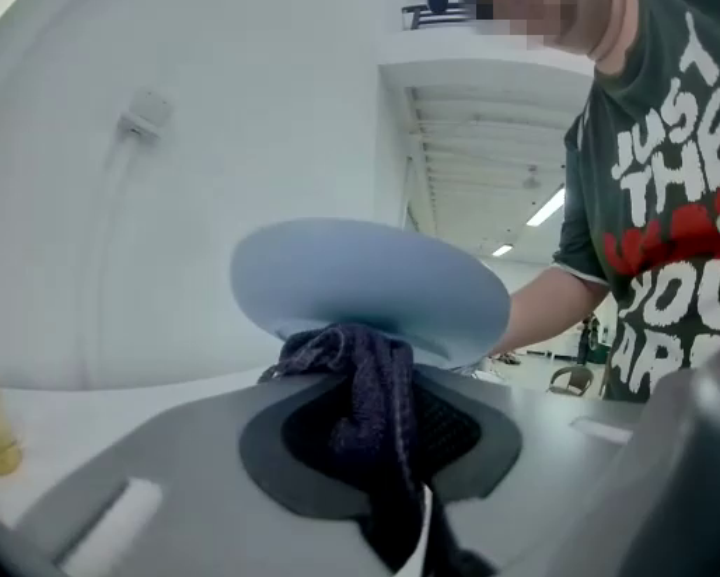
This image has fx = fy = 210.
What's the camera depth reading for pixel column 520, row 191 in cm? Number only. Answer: 218.8
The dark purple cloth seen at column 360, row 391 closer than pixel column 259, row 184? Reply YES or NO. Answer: YES
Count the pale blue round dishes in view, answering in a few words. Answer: One dish
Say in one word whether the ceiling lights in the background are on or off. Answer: On
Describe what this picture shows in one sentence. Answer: A dark purple cloth lies over the gripper in front of a pale blue round dish, while a person in a dark printed T-shirt stands at the right in a white room.
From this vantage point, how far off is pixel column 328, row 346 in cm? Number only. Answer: 10.3
